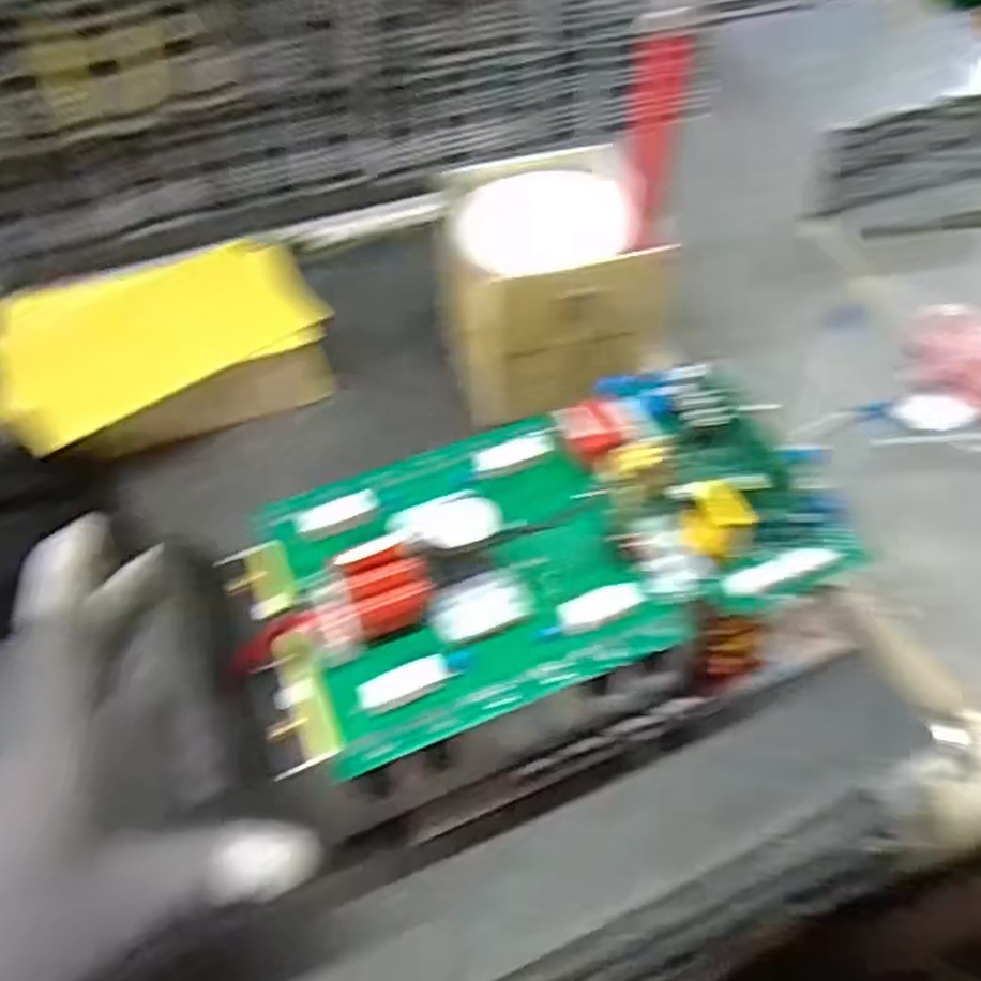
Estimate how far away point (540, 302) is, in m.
0.458
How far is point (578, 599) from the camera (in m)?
0.319
